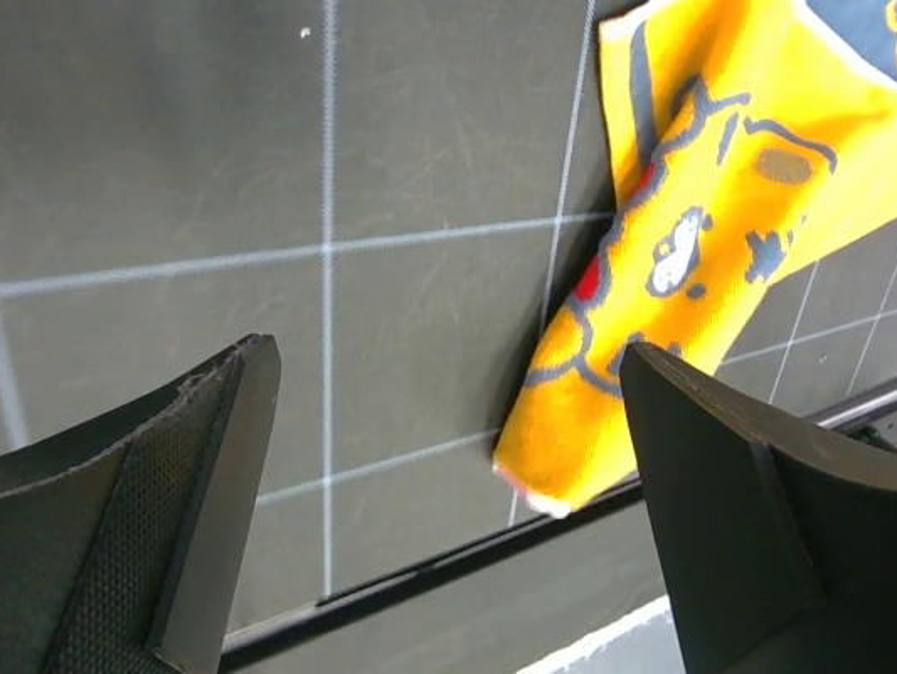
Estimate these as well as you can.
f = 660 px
<question>Looking down the gripper's axis, how far ahead of the tips is the towel at <774, 130>? Measure in centimeters.</question>
<answer>17.9 cm</answer>
